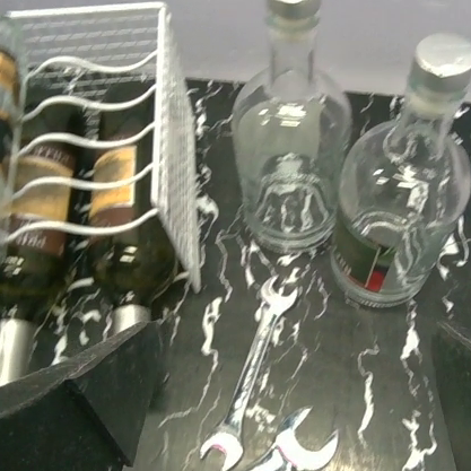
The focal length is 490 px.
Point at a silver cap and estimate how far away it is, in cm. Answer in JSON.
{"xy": [445, 58], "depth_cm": 25.2}
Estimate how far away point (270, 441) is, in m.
0.392
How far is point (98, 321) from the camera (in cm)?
43.6
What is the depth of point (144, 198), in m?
0.403
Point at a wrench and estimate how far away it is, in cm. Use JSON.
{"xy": [278, 302], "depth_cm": 44.4}
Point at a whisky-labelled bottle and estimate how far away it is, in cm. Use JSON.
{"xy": [132, 256], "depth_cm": 39.2}
